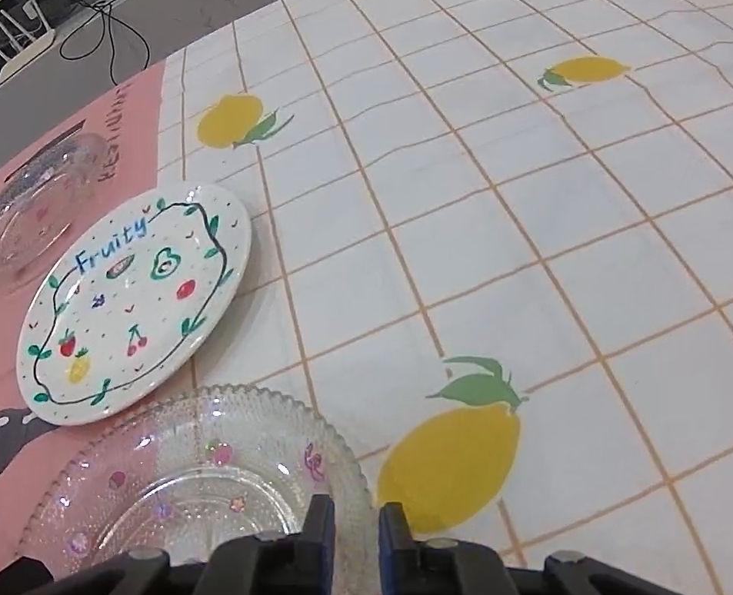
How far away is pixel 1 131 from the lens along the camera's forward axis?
127.2 cm

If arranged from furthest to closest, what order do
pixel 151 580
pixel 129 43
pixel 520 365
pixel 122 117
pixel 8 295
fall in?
1. pixel 129 43
2. pixel 122 117
3. pixel 8 295
4. pixel 520 365
5. pixel 151 580

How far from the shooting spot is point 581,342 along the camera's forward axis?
18.2 cm

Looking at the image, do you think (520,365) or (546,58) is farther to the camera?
(546,58)

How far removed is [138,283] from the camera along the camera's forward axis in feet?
0.884

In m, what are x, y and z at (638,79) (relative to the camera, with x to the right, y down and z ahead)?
(0.136, -0.115, 0.256)

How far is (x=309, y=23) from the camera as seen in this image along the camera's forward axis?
40.6 centimetres

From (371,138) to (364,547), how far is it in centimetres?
20.6

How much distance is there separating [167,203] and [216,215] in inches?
1.68

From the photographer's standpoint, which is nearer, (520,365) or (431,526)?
(431,526)

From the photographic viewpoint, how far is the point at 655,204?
0.207 metres

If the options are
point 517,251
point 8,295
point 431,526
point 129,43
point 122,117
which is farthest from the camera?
point 129,43

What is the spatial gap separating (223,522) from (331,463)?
4.1 centimetres

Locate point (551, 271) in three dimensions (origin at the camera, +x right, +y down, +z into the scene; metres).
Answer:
(0.067, -0.011, 0.203)

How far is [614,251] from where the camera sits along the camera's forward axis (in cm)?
20.0

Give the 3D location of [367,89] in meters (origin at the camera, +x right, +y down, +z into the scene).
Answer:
(0.001, -0.120, 0.318)

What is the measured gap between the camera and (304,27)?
40.6cm

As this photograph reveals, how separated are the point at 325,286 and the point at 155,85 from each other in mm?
310

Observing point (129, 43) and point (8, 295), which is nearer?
point (8, 295)

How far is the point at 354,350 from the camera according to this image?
0.211 meters

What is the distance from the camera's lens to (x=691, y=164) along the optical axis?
21.3 cm

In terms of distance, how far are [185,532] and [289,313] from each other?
0.097 meters

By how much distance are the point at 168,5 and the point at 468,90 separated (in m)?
1.231
